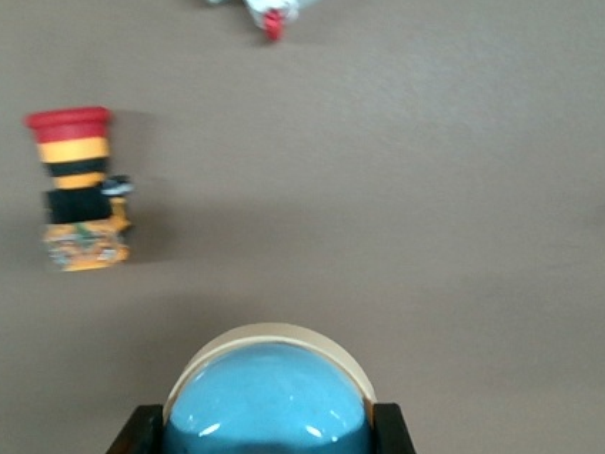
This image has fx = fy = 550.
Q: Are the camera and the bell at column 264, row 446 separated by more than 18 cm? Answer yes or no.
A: No.
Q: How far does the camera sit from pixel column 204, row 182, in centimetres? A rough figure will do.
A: Maybe 29 cm.
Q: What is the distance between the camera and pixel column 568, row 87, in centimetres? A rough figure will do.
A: Close to 28 cm.
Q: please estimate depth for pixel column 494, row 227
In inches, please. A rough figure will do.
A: Depth: 12 in.
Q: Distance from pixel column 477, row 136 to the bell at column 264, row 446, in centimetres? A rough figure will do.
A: Approximately 21 cm.
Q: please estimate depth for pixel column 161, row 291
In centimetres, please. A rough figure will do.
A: Maybe 30 cm.
